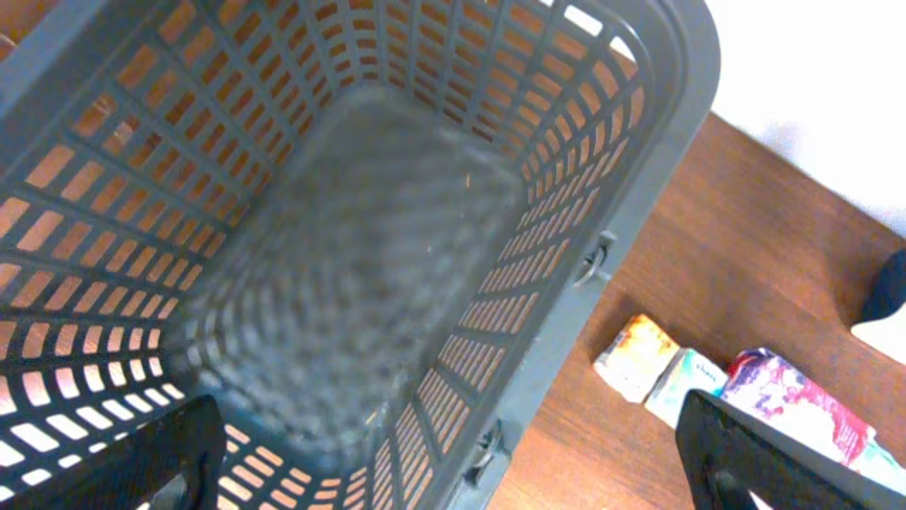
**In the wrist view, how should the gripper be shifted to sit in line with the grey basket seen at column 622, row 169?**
Right: 9.1 cm and up: 0.6 cm

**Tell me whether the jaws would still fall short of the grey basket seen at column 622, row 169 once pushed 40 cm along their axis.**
No

